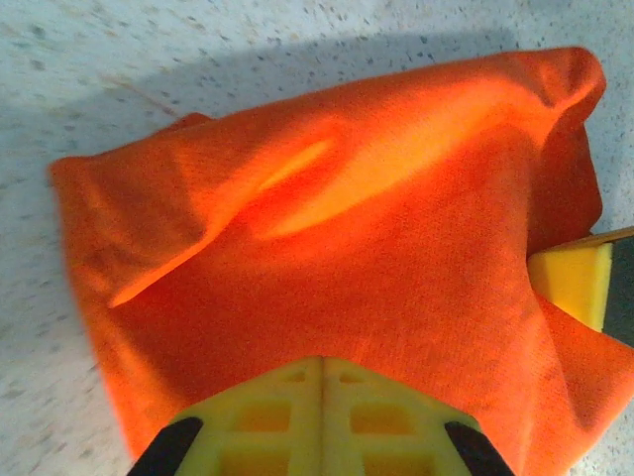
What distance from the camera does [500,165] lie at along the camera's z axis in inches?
6.79

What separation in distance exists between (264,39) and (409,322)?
13.3cm

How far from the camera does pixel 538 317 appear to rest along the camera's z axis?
0.163 meters

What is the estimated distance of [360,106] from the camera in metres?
0.134

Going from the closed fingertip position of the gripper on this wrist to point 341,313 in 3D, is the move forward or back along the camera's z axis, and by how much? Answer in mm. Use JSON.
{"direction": "forward", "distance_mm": 57}

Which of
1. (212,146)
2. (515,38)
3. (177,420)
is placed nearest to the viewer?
(177,420)

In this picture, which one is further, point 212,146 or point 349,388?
point 212,146

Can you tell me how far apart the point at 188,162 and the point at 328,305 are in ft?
0.240

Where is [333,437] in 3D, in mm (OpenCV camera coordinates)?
(3, 31, 59)

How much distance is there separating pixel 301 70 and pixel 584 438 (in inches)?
8.01

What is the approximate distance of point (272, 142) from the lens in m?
0.123

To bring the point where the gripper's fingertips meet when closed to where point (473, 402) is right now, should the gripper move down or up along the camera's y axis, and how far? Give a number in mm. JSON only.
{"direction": "down", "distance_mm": 29}

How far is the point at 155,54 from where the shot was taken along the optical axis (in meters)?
0.145

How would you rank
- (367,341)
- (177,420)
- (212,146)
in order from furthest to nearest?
(367,341) → (212,146) → (177,420)

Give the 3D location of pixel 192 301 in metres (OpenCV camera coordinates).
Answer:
(-0.044, 0.023, 0.135)

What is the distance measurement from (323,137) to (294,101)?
0.053ft

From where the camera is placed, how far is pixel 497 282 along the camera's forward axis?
0.158 meters

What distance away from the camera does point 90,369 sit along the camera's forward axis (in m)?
0.129

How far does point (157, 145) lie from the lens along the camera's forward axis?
0.402 feet

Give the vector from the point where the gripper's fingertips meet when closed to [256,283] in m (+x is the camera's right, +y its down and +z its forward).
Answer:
(-0.024, -0.017, 0.050)

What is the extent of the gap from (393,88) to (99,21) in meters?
0.110

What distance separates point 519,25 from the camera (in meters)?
0.232

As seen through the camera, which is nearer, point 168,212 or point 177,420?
point 177,420

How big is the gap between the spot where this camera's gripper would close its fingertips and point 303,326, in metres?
0.053

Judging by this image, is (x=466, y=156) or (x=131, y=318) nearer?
(x=131, y=318)

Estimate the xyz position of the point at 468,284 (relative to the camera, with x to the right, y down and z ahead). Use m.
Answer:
(0.062, 0.019, 0.157)
